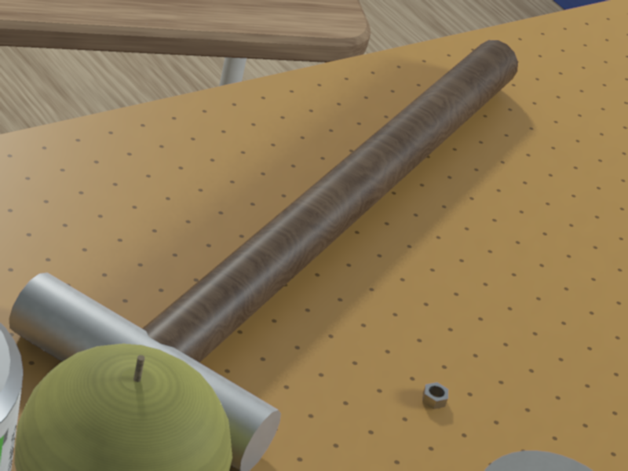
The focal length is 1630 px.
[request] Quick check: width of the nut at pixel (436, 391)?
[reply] Something like 0.010 m.
